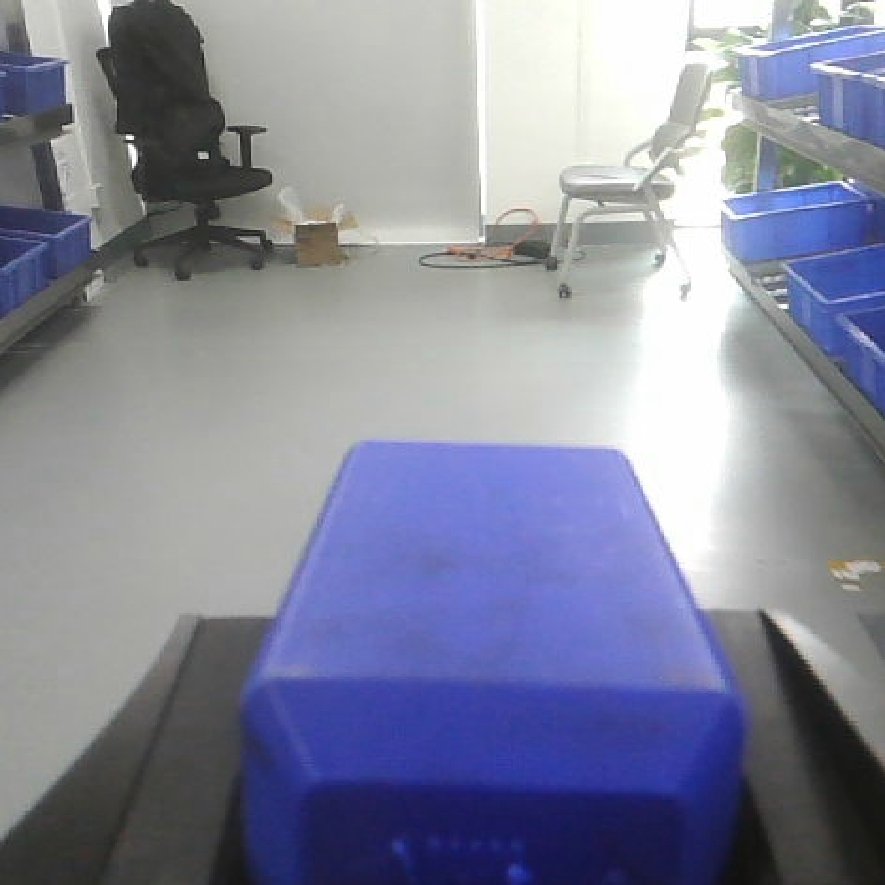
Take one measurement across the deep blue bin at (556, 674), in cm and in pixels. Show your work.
Actual size: about 3.9 cm
Endpoints: (250, 674), (731, 674)
Apparent size = 731 - 250 = 481 px
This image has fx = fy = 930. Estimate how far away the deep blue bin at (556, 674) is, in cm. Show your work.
Distance from the camera = focal length * actual size / apparent size = 930 * 3.9 / 481 = 7.5 cm
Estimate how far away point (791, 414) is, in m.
2.563
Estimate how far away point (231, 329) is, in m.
3.367
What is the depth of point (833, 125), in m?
2.320
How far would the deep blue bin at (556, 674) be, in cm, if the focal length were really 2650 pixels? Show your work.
Distance from the camera = focal length * actual size / apparent size = 2650 * 3.9 / 481 = 21.5 cm
